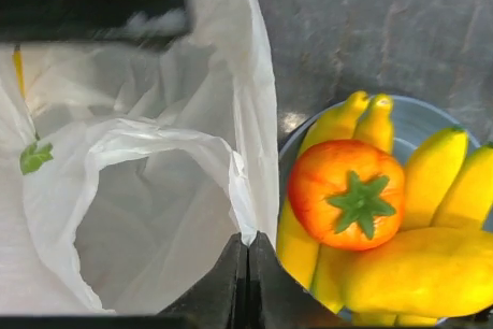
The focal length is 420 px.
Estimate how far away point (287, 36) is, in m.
0.354
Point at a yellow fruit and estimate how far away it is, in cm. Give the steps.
Location: (431, 271)
Opposite edges: (430, 316), (435, 228)
Size in the image = sqrt((435 - 430)^2 + (316 - 228)^2) = 88 px
Physical size: about 5.9 cm
Depth = focal length * physical size / size in the image = 420 * 5.9 / 88 = 28.2 cm
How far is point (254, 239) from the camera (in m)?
0.138
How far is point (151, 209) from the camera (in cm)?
35.3
